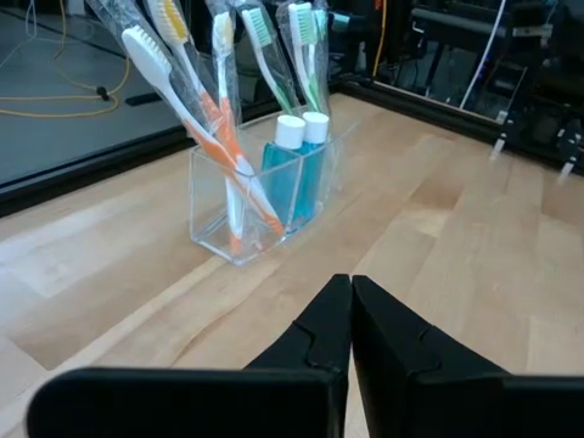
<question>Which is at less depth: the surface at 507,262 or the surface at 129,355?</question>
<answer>Going with the surface at 129,355.</answer>
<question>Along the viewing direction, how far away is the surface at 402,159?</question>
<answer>It's roughly 53.3 centimetres from the lens.</answer>
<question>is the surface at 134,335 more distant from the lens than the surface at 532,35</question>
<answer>No.</answer>
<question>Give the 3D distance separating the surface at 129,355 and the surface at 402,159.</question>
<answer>Close to 42.1 centimetres.</answer>
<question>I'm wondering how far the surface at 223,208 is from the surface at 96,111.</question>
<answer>About 261.8 centimetres apart.</answer>
